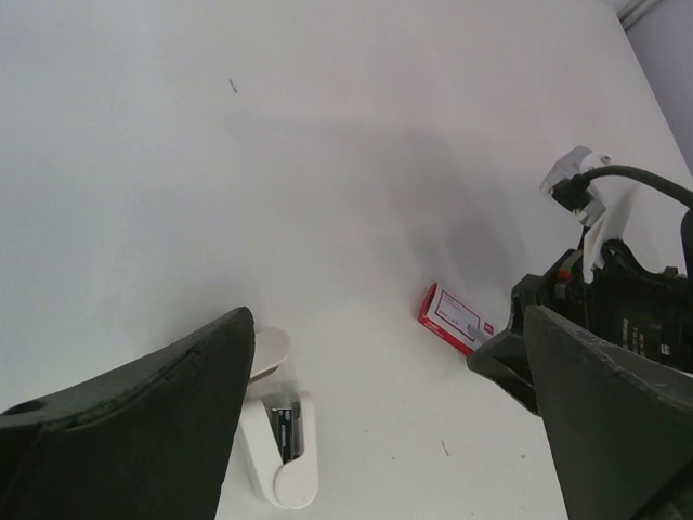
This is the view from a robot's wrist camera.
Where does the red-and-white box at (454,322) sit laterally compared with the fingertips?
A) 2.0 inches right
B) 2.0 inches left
A) 2.0 inches right

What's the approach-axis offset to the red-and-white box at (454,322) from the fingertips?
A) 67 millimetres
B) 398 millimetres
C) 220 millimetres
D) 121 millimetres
D) 121 millimetres

